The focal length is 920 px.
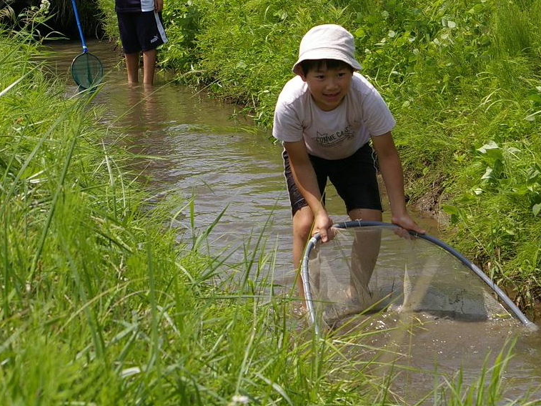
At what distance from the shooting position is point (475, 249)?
4950mm

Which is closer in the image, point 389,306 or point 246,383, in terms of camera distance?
point 246,383

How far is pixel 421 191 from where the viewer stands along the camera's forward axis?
5.93 meters

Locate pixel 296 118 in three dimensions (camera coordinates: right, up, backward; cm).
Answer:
(12, 40, -432)

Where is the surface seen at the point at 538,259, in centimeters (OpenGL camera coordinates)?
(133, -28, -451)

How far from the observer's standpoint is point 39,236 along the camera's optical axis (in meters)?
2.92

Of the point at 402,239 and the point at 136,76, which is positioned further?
the point at 136,76

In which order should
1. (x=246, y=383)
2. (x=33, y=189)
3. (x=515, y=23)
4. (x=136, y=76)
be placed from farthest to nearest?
(x=136, y=76) → (x=515, y=23) → (x=33, y=189) → (x=246, y=383)

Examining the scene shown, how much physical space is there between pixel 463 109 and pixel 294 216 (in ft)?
5.90

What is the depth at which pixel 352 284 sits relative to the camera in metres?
4.28

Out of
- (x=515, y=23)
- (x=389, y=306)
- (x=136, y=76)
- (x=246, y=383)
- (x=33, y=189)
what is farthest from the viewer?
(x=136, y=76)

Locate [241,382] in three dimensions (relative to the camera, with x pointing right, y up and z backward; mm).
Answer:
(-77, -476, -2454)

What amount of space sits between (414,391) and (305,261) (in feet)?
2.39

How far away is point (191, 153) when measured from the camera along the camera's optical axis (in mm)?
7615

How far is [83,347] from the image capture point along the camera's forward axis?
235 centimetres

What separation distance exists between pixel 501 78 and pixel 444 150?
0.57 m

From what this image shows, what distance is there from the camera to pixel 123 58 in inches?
514

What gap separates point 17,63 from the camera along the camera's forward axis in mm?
5840

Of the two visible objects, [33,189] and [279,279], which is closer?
[33,189]

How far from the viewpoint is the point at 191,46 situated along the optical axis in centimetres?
1097

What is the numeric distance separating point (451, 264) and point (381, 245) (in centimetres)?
34

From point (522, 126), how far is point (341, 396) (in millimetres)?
2836

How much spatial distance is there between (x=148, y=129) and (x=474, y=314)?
493cm
